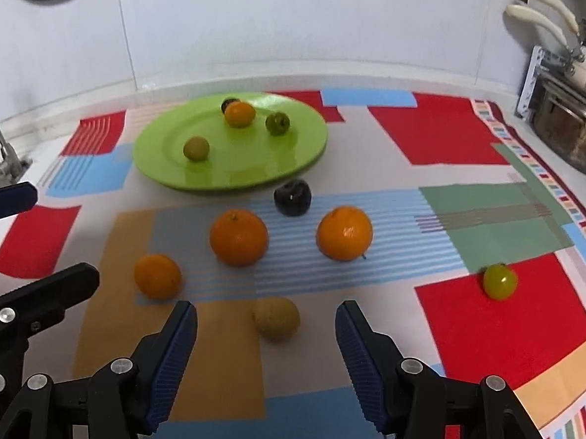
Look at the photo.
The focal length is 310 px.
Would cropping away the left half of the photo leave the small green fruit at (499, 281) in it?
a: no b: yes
b
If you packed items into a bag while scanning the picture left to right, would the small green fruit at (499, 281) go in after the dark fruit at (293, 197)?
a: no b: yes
b
